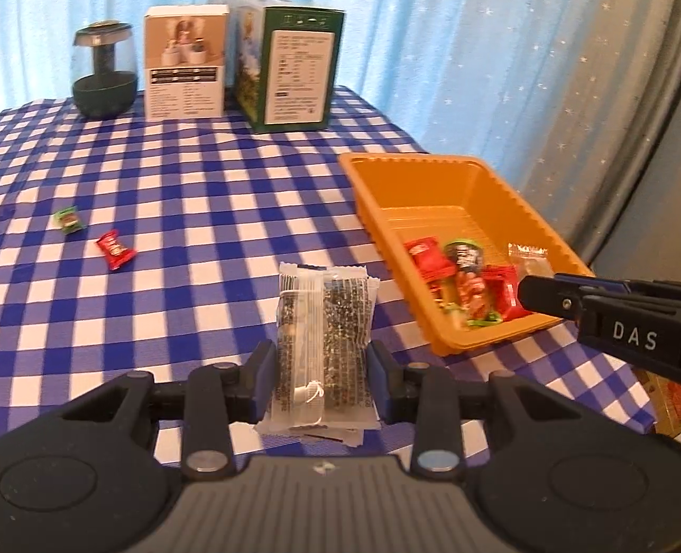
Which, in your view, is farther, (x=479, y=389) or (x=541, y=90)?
(x=541, y=90)

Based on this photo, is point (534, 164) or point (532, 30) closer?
point (532, 30)

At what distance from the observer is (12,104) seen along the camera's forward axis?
0.731 m

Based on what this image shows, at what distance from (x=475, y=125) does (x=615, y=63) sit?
1.742ft

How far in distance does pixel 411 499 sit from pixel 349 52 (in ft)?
3.047

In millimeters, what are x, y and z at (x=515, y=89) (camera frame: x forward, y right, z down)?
(917, 487, -502)

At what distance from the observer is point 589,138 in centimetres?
101.2

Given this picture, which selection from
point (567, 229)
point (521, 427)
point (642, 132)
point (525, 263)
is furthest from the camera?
point (567, 229)

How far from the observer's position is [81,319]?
29.2 cm

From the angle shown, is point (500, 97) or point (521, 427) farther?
point (500, 97)

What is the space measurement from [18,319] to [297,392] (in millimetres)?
302

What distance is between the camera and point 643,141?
36.51 inches

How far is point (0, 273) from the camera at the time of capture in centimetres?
29.6

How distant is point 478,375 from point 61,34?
3.595ft

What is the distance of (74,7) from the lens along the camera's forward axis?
1.978ft

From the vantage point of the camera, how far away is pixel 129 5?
642 mm

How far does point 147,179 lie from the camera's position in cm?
44.4

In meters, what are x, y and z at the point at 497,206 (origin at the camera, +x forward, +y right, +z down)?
(0.472, 0.202, -0.087)

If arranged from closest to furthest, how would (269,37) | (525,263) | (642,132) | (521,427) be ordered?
(521,427) → (525,263) → (269,37) → (642,132)

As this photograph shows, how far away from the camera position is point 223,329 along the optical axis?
1.056ft

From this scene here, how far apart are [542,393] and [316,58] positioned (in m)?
0.576

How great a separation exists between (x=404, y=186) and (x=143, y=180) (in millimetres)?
332

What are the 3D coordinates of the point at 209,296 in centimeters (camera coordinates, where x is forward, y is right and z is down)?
(34.3, -11.8, 1.9)
